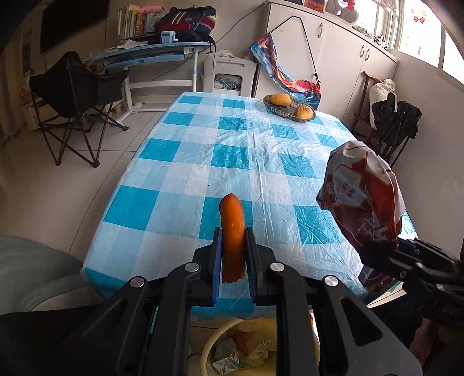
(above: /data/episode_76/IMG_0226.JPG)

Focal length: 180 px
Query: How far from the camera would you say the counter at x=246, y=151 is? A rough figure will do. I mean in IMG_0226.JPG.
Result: 28cm
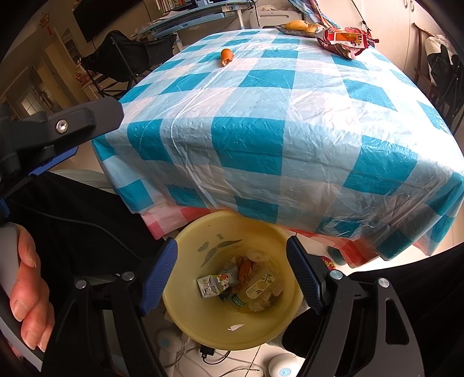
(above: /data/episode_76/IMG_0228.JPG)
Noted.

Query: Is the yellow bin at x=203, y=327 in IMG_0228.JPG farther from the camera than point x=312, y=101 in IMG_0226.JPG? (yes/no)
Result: No
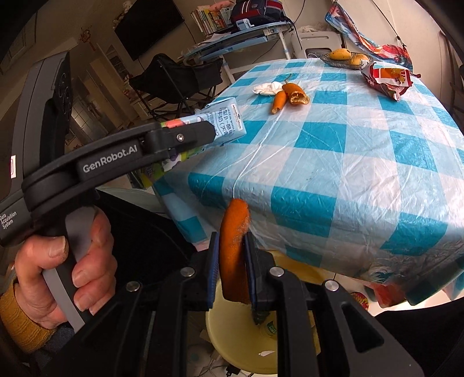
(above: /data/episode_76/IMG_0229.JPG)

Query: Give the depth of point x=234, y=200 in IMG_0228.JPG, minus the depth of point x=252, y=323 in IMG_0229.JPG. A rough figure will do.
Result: -16cm
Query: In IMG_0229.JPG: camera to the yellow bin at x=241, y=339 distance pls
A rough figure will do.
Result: 28cm
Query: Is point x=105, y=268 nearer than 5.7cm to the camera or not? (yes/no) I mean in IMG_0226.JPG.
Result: No
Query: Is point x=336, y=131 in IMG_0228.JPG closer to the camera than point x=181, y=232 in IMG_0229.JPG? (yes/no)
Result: Yes
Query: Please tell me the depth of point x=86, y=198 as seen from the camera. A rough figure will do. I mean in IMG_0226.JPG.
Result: 67cm
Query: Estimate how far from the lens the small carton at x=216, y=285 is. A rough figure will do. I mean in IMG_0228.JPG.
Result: 32cm
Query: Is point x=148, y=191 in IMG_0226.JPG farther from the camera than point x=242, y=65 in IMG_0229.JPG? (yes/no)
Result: No
